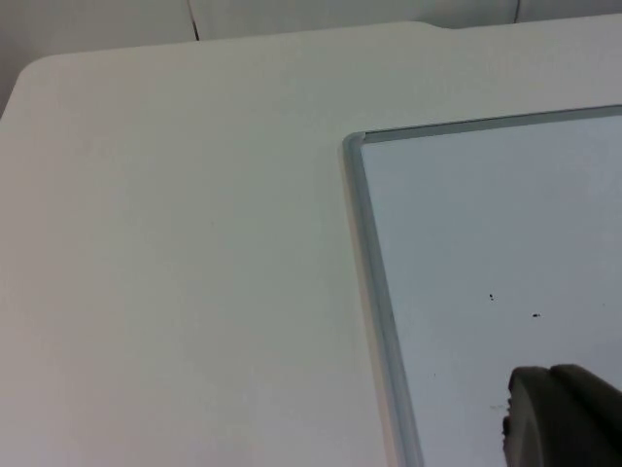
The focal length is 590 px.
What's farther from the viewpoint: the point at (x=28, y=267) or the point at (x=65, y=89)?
the point at (x=65, y=89)

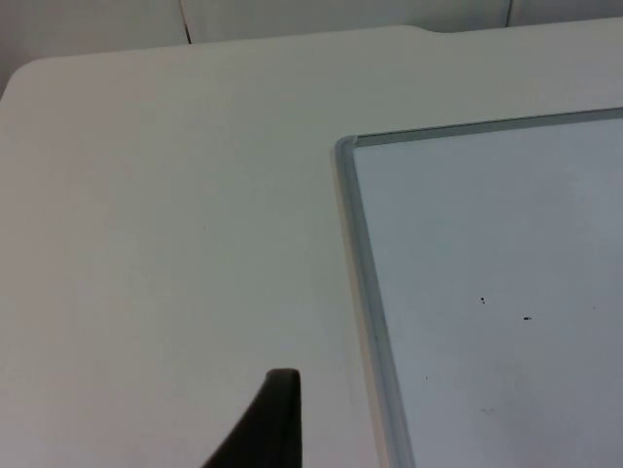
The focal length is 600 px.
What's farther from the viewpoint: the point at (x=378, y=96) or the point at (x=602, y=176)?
the point at (x=378, y=96)

